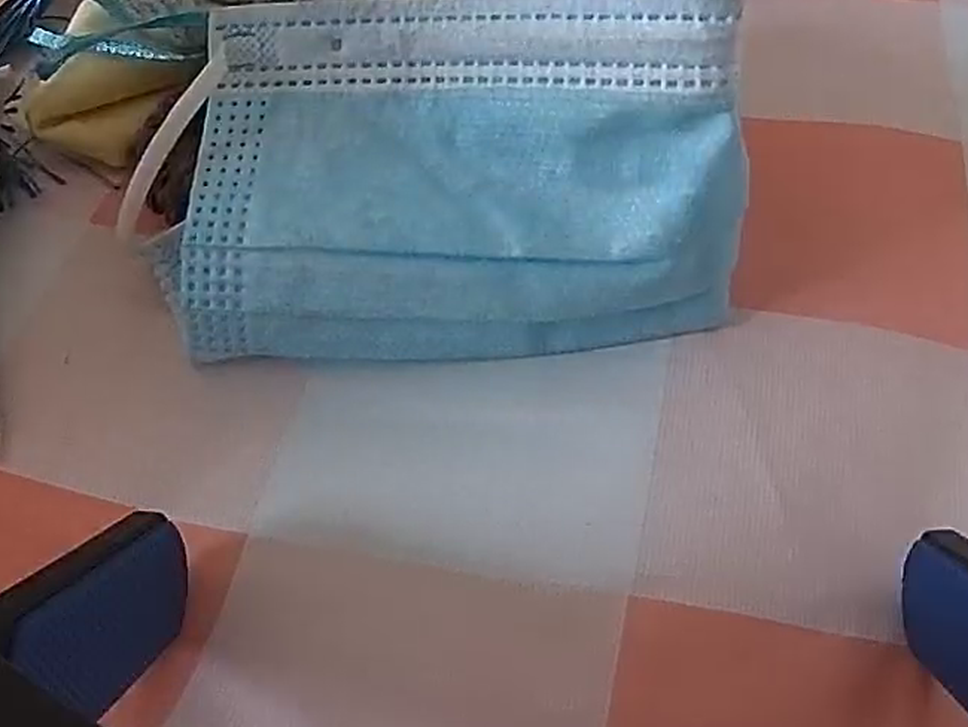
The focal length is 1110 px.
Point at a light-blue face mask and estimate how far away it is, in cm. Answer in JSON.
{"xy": [514, 173], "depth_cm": 16.5}
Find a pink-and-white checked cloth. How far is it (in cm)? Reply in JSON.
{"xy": [605, 590], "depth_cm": 14.9}
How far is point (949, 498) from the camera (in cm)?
15.9
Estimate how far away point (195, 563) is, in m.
0.150
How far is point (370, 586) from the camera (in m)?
0.149
